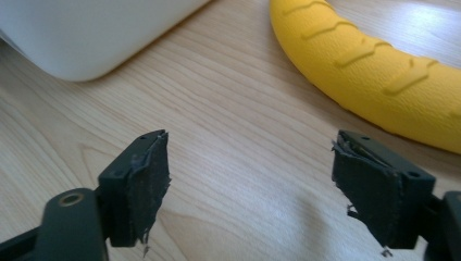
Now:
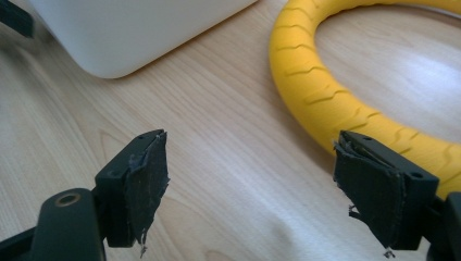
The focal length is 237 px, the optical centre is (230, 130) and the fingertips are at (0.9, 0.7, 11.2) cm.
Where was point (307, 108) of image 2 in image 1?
[341, 71]
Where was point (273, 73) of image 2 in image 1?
[282, 45]
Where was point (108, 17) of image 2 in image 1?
out of view
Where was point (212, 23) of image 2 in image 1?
[197, 5]
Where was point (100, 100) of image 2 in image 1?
[75, 108]
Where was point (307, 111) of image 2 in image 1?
[342, 75]
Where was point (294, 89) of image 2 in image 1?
[319, 53]
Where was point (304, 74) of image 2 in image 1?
[329, 32]
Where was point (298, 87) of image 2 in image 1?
[324, 49]
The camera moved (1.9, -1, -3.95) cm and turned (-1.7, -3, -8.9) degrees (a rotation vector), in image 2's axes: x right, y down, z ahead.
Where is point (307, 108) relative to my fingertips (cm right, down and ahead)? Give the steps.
Match in image 1: (341, 71)
Lens distortion: small
With the camera's turn undone = (341, 71) rotated by (1.7, 3, 8.9) degrees = (366, 81)
Shift in x = 366 − 307 = 59 px
Pixels from centre = 366 − 230 = 136 px
Depth = (focal length × move right − pixels from centre × move ahead) / shift = (237 × 1.9 − 136 × (-3.95)) / 59 = (450.3 − (-537.2)) / 59 = 987.5 / 59 = 16.7 cm
Right of the camera = (x − centre x) × depth / focal length = (307 − 230) × 16.7 / 237 = 5.4 cm
Down from the camera = (y − centre y) × depth / focal length = (108 − 130) × 16.7 / 237 = -1.6 cm
From the fingertips = (right, down, depth) − fingertips = (5.4, -1.6, 16.7) − (0.9, 0.7, 11.2) = (4.5, -2.3, 5.5) cm
Between the fingers? no
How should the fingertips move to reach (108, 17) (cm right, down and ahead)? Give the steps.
Match in image 1: out of view, so can't triangulate
Depth by eye ≈ 17.9 cm
Right of the camera = (x − centre x) × depth / focal length = (108 − 230) × 17.9 / 237 = -9.2 cm
Down from the camera = (y − centre y) × depth / focal length = (17 − 130) × 17.9 / 237 = -8.5 cm
From the fingertips = (right, down, depth) − fingertips = (-9.2, -8.5, 17.9) − (0.9, 0.7, 11.2) = (-10.1, -9.2, 6.7) cm
Between the fingers? no
